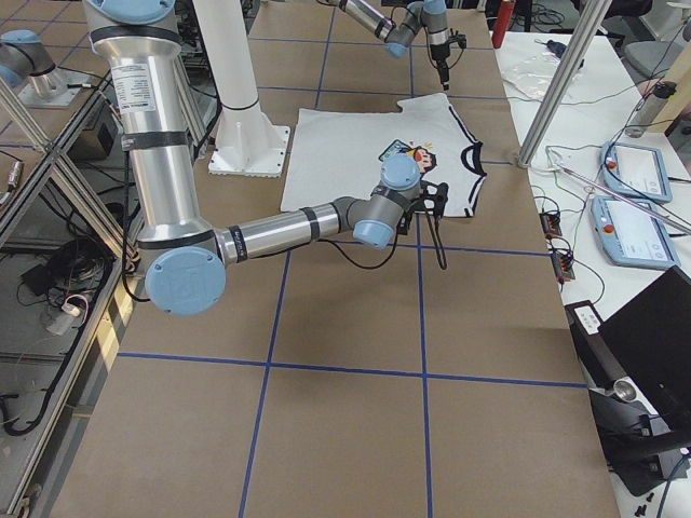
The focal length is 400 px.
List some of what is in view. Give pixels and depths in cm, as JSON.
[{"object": "red cylinder bottle", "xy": [504, 17], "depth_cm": 199.8}, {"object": "black laptop", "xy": [636, 362], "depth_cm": 93.3}, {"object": "aluminium frame post", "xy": [563, 80], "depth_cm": 115.8}]
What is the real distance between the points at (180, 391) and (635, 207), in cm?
159.5
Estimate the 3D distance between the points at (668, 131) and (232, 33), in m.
1.82
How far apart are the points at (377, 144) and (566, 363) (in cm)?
95.6
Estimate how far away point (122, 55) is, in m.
0.55
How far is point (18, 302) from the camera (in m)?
1.95
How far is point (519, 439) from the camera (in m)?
0.92
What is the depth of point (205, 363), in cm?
102.5
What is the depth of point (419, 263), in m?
1.20
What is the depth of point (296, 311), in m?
1.11
